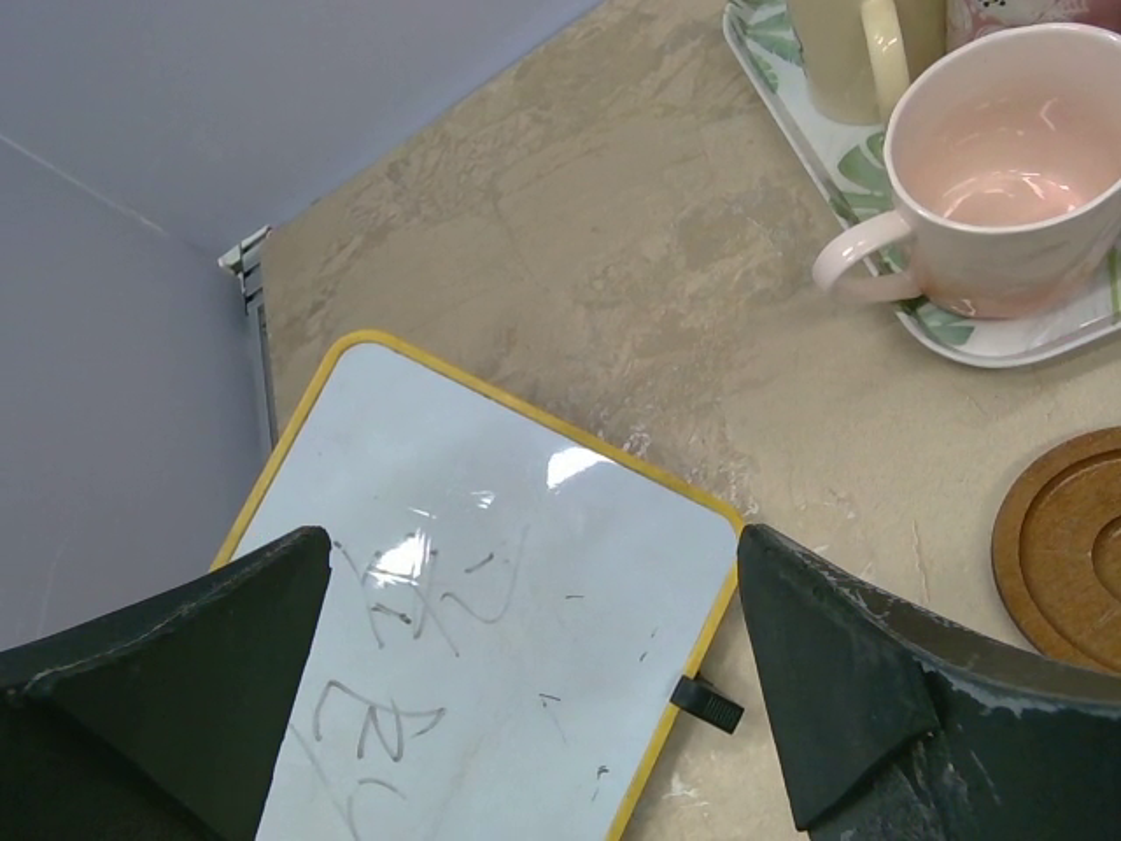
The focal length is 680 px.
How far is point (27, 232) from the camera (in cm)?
46.8
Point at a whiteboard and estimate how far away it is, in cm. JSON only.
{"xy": [528, 591], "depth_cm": 30.3}
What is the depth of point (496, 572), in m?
0.302
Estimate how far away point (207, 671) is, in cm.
9.7
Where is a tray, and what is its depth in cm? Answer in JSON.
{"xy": [843, 156], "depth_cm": 37.3}
